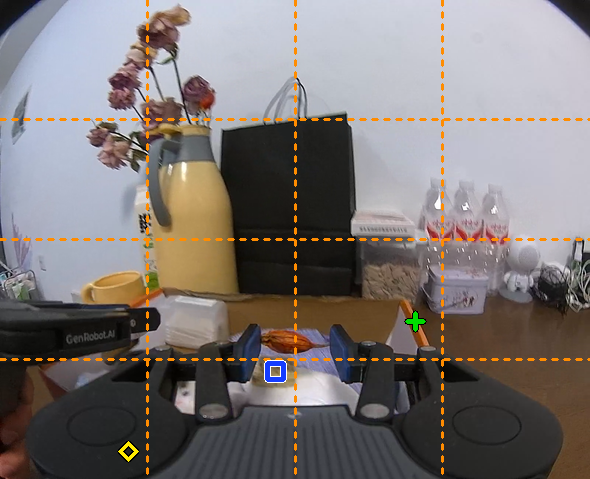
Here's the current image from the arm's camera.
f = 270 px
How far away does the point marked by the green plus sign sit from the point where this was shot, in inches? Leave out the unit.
9.5
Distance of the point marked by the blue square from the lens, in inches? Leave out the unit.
7.2
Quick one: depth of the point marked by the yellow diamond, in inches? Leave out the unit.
1.4
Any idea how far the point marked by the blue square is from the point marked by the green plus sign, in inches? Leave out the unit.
5.7
